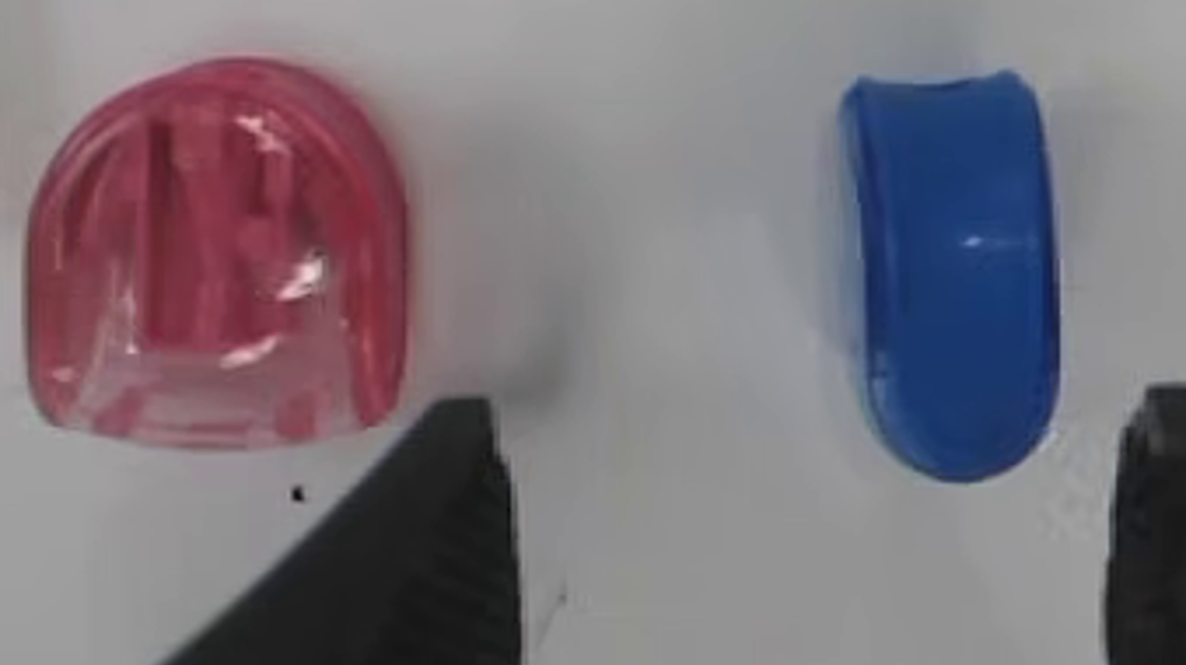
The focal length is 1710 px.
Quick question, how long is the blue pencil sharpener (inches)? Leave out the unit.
1.6
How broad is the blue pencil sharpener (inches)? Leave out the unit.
0.8
